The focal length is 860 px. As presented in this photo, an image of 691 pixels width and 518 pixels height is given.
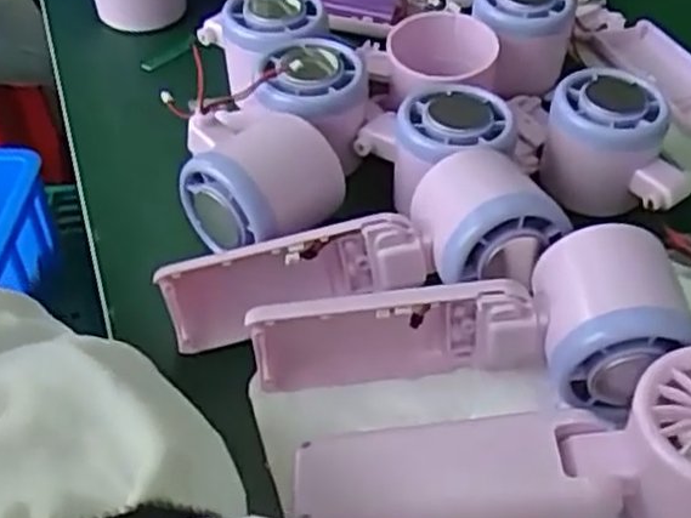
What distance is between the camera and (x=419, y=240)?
349 mm

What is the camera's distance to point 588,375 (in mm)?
307

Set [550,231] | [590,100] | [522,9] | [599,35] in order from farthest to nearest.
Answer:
[599,35], [522,9], [590,100], [550,231]

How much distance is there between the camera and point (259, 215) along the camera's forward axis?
36.3cm

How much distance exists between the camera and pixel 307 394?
34.3 cm

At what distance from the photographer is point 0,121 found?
0.988m

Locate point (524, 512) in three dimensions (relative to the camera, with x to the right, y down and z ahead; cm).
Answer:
(5.7, 8.1, 27.3)

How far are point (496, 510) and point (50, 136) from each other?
84.4 cm

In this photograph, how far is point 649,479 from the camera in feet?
0.883

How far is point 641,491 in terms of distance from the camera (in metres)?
0.274

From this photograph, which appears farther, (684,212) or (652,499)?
(684,212)

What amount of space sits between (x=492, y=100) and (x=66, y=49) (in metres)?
0.301

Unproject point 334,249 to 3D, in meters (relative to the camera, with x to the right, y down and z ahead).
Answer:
(-0.004, -0.004, 0.353)

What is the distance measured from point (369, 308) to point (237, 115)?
5.49 inches

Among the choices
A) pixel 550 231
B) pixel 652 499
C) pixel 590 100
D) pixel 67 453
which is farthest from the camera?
pixel 590 100

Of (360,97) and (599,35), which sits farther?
(599,35)

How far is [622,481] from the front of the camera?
0.905 ft

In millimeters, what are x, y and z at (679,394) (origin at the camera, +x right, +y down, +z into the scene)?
(107, 44, 271)

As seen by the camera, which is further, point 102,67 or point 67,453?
point 102,67

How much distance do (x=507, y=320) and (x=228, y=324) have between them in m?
0.114

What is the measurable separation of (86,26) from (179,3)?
0.059m

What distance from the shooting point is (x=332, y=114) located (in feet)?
1.311

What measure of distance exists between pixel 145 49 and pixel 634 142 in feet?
0.984
